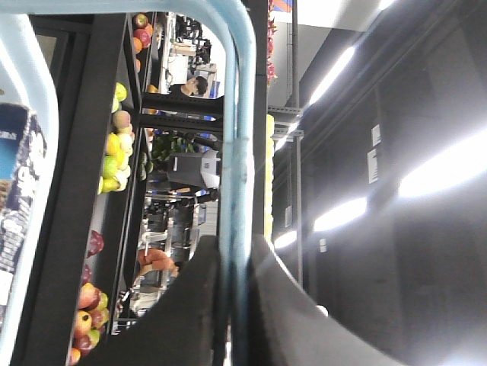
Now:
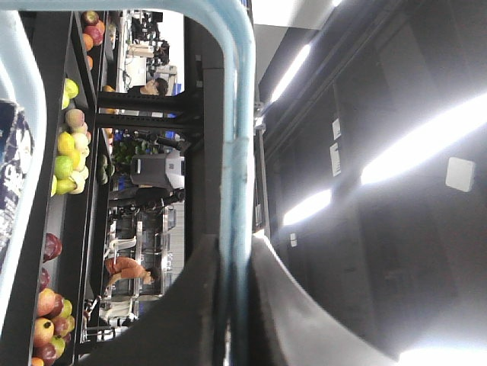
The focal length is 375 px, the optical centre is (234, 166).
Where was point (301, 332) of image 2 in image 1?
on the gripper
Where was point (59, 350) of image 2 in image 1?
[94, 341]
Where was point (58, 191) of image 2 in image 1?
[104, 190]
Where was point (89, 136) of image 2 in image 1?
[133, 136]
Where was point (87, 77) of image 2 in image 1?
[134, 79]
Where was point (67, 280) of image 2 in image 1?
[105, 275]
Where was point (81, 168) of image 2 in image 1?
[124, 167]
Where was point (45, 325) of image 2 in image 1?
[83, 318]
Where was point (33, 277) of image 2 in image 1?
[76, 272]
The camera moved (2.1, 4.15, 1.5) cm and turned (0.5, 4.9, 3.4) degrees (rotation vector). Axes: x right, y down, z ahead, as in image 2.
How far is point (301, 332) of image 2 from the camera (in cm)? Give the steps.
In image 1: it moves with the camera, so can't triangulate
Depth ≈ 6.6 cm
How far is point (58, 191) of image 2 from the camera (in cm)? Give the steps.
In image 1: (104, 190)
Lens distortion: small
Without the rotation = (104, 190) rotated by (-0.5, -4.9, -3.4) degrees = (69, 203)
Disparity in y = 203 - 191 = 12 px
Pixels from centre = 203 - 166 = 37 px
Depth = (focal length × move down - pixels from centre × move ahead) / disparity = (375 × 4.15 - 37 × 1.5) / 12 = (1556.25 - 55.5) / 12 = 1500.75 / 12 = 125.1 cm
